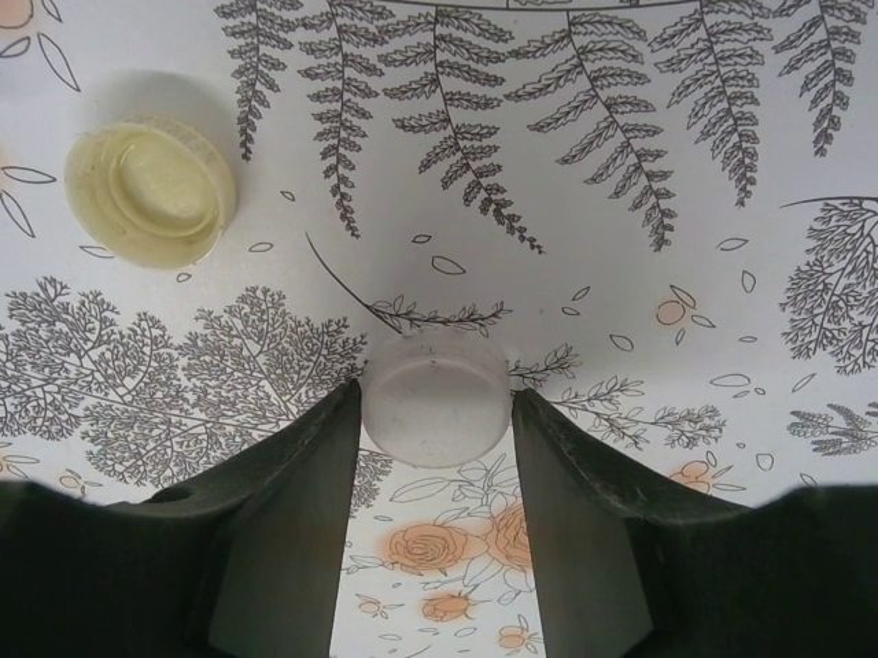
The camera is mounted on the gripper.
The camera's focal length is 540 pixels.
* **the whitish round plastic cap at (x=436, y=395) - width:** 3.9 centimetres
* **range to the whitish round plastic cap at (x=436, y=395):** 13.8 centimetres
